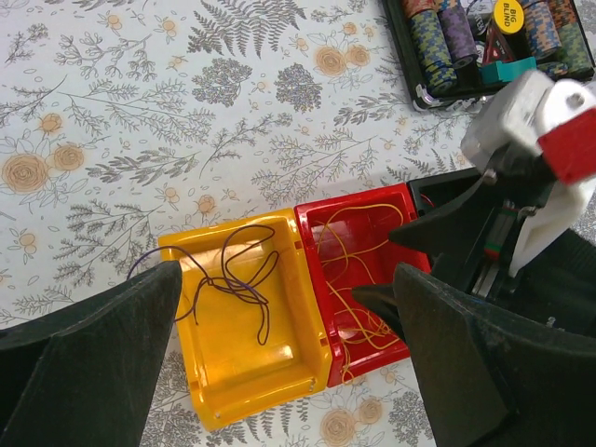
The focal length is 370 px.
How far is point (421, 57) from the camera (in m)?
0.449
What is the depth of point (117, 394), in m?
0.097
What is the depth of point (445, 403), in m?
0.102
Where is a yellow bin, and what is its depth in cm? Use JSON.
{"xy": [240, 377], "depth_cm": 36.9}
